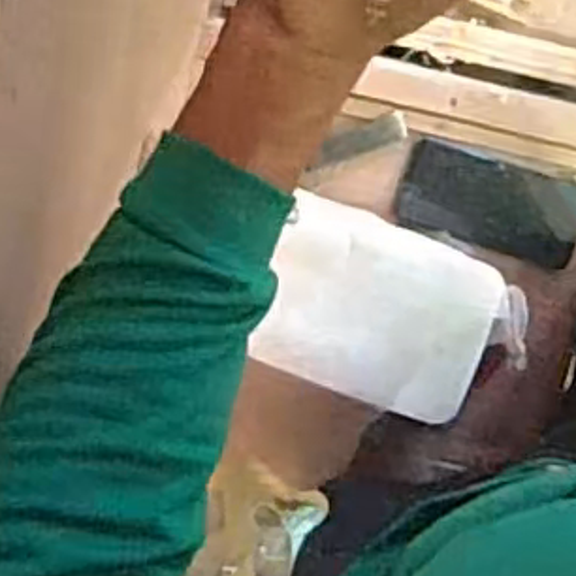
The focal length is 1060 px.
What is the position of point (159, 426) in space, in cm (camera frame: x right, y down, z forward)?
(-4.9, 5.2, 42.5)

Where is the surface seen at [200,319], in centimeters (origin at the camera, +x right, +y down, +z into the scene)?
(-3.4, 1.1, 42.8)

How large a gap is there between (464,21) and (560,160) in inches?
6.93

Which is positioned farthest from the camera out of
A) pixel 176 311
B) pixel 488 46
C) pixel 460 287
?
pixel 488 46

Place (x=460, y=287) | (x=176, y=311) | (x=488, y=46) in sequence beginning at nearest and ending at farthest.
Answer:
1. (x=176, y=311)
2. (x=460, y=287)
3. (x=488, y=46)

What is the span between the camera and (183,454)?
43.2 centimetres

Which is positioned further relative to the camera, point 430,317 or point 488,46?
point 488,46

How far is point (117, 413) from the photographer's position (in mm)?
419

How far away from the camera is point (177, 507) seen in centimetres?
43.5

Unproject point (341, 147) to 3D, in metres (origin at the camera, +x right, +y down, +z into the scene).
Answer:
(0.045, -0.117, 0.875)

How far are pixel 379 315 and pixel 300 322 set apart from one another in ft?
0.200

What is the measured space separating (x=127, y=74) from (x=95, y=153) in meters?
0.049

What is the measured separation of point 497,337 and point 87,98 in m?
0.422

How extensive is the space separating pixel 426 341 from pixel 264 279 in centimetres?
39.9

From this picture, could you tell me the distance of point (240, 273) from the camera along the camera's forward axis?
42.9cm

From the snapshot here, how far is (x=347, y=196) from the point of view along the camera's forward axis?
89.1 centimetres

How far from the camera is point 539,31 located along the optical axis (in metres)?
0.977

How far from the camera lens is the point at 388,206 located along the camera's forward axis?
0.896 metres

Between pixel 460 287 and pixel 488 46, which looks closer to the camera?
pixel 460 287

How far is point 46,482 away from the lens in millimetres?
409

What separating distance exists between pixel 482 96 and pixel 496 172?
65 mm

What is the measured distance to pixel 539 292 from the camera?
910 millimetres

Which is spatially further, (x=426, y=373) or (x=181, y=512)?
(x=426, y=373)
